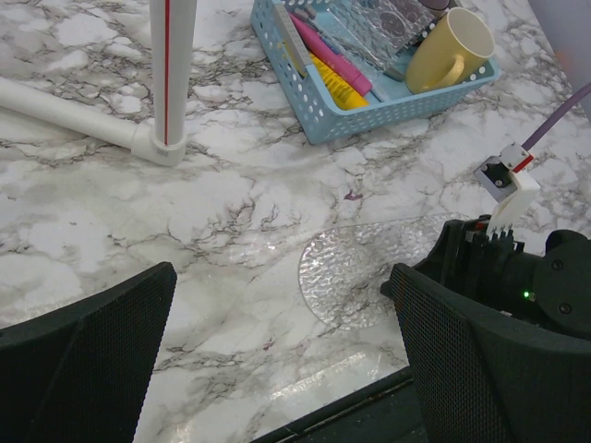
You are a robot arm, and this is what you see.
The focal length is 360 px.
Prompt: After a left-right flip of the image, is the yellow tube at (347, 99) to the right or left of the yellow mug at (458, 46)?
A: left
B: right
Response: B: right

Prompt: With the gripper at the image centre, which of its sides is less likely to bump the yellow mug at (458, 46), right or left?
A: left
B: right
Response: A: left

